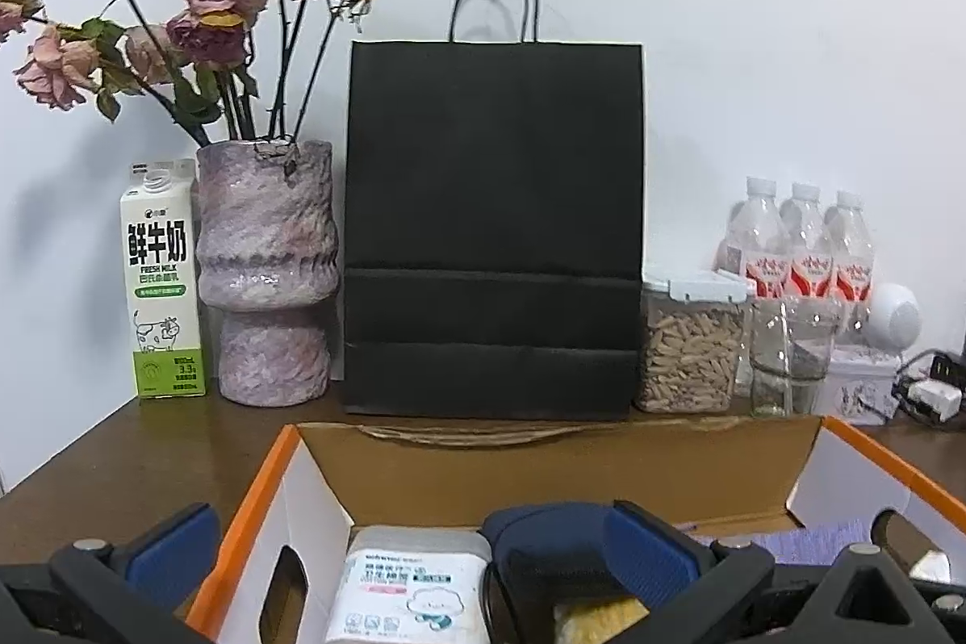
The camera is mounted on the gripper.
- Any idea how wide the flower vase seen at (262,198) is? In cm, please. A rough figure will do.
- 13 cm
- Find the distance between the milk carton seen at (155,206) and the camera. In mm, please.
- 532 mm
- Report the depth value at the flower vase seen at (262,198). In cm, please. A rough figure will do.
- 49 cm
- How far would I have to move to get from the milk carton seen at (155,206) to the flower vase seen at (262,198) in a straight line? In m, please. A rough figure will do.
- 0.13 m
